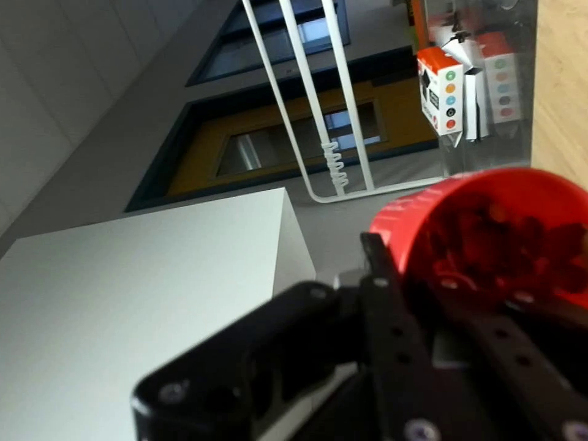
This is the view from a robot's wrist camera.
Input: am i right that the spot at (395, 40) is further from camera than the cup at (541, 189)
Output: Yep
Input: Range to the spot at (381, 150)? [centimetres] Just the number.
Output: 238.2
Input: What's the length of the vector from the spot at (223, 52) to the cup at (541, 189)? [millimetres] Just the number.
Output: 4179
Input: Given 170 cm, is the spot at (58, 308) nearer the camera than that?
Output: Yep
